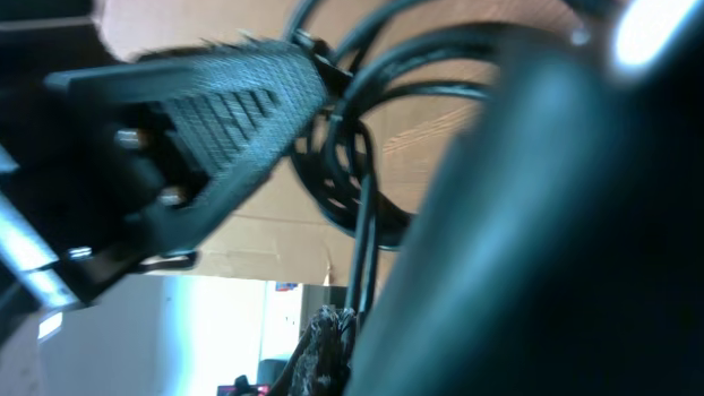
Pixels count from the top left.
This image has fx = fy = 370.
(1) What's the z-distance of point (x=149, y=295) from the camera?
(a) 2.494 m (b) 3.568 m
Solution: (b) 3.568 m
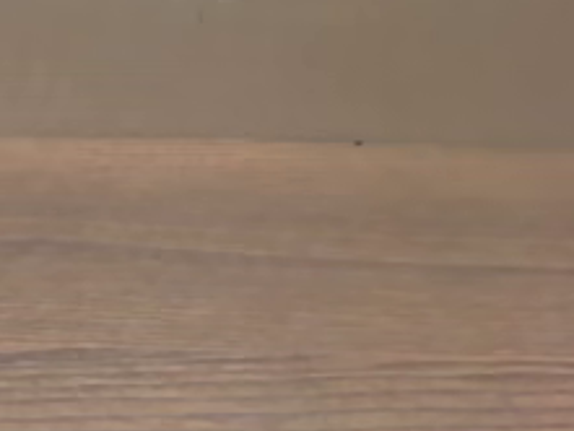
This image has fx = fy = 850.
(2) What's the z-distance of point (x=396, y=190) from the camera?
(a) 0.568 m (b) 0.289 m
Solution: (a) 0.568 m
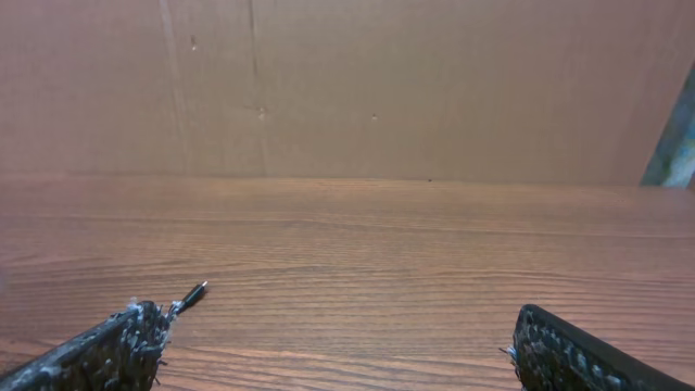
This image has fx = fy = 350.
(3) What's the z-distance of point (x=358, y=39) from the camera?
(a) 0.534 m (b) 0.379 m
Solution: (a) 0.534 m
